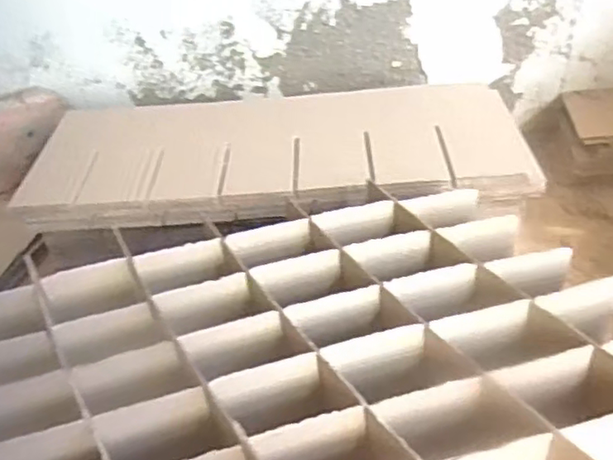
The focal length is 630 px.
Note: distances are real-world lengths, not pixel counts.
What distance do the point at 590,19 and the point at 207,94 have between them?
565 millimetres

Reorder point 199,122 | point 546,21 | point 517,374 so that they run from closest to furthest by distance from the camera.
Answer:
point 517,374 < point 199,122 < point 546,21

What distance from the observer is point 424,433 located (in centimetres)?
40.5

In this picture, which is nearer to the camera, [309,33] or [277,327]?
[277,327]

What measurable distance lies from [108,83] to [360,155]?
529 mm

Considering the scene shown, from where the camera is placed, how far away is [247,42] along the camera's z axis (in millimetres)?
944

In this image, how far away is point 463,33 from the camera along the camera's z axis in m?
0.901

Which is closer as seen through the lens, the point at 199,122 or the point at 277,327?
the point at 277,327

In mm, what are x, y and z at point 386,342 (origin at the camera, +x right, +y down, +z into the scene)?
(54, 76, 433)

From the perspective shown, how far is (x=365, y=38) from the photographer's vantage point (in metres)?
0.915

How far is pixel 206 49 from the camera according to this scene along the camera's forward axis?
0.955 meters

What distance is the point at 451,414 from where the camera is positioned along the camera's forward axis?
402 millimetres

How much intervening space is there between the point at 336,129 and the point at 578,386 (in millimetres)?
390

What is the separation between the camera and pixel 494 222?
0.519 m

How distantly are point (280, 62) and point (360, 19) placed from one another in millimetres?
138

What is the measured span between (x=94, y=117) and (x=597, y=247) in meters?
0.633

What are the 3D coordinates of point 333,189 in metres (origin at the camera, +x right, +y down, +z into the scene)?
(0.027, -0.041, 0.638)

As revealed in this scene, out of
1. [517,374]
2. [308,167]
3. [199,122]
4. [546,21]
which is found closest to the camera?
[517,374]

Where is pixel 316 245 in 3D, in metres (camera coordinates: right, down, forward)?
(0.009, 0.013, 0.556)

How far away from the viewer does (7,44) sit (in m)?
1.004

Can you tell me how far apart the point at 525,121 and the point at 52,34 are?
746 millimetres

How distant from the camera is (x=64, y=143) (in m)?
0.728

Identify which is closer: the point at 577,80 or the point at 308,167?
the point at 308,167
